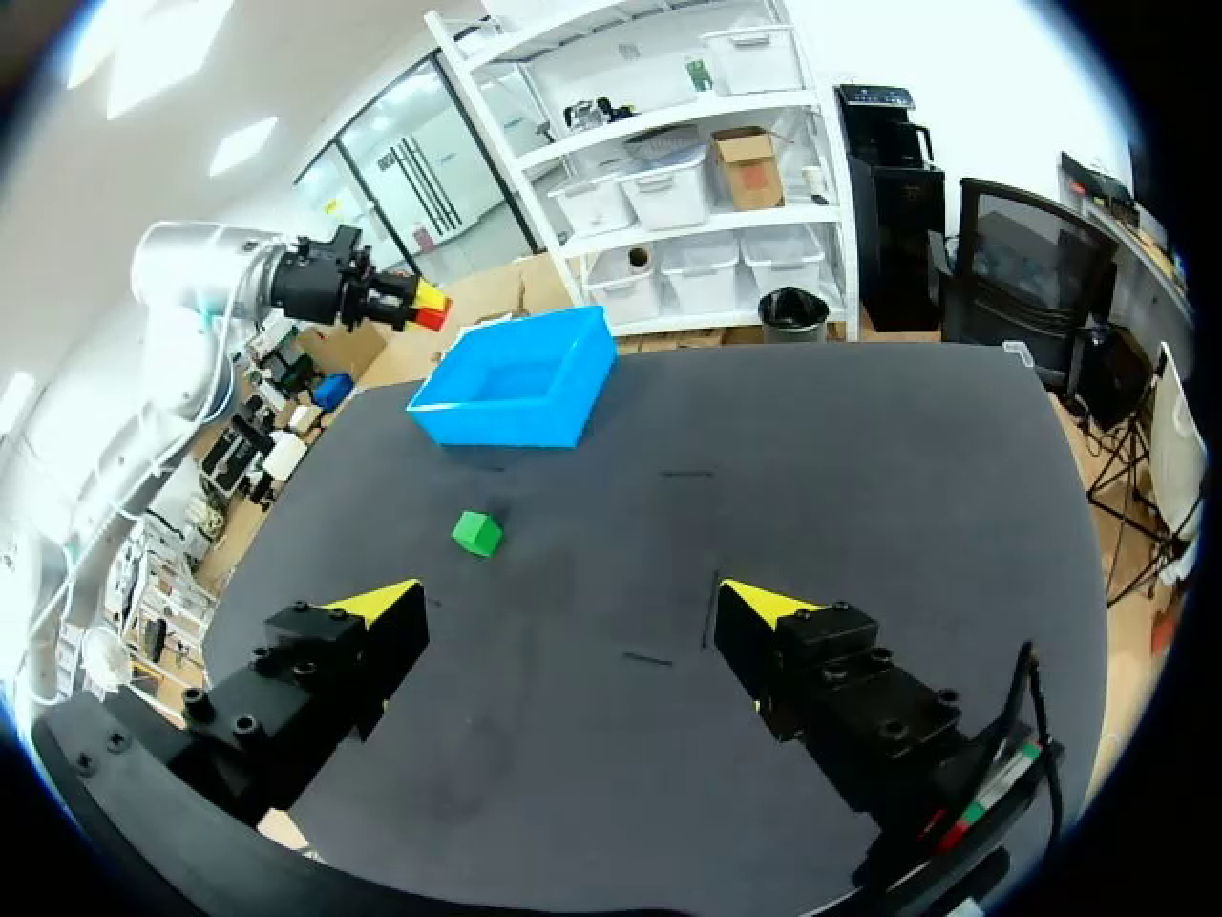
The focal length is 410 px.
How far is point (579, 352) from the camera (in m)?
0.414
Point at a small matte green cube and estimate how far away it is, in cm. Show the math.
Location: (478, 530)
Opposite edges: (458, 523), (499, 544)
Size in the image = sqrt((499 - 458)^2 + (544 - 523)^2) = 46 px
True size ≈ 4.3 cm
Depth = focal length * true size / size in the image = 410 * 4.3 / 46 = 38.3 cm
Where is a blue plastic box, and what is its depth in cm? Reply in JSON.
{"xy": [520, 383], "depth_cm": 54.4}
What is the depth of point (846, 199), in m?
0.906
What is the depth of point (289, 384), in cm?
315.0
